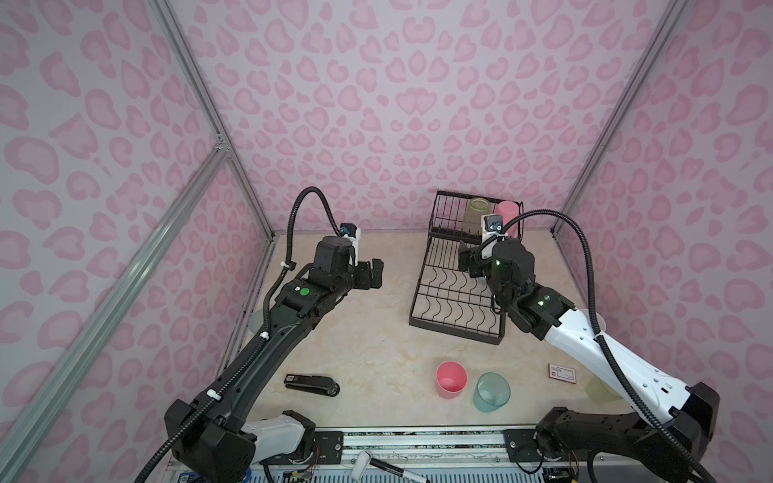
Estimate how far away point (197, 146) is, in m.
0.845
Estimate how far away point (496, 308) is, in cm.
98.6
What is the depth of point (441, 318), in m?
0.959
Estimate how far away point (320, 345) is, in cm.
92.6
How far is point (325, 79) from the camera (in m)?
0.843
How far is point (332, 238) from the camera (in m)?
0.622
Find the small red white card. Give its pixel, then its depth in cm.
(553, 371), 85.9 cm
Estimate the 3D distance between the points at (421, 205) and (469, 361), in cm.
59.2
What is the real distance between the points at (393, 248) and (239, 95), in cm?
69.0
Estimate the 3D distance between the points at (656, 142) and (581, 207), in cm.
34.5
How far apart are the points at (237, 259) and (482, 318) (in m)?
0.857
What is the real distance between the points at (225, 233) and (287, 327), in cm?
66.6
